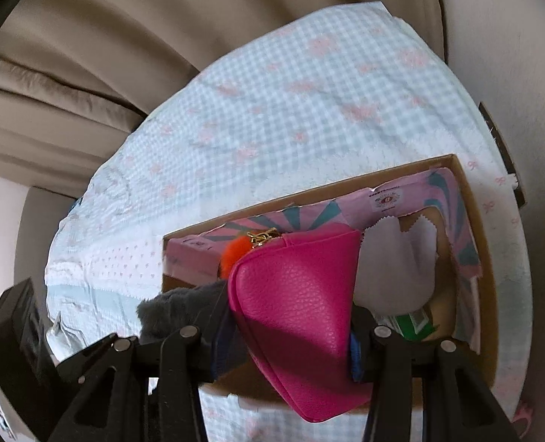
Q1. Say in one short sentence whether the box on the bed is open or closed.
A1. The box is open at the top, with things inside it.

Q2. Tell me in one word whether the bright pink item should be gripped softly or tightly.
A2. Softly

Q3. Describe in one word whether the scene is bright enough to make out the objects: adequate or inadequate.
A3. Adequate

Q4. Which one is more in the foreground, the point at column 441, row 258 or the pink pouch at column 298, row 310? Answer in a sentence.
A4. The point at column 441, row 258 and the pink pouch at column 298, row 310 differ in depth, and the closer of them is the pink pouch at column 298, row 310.

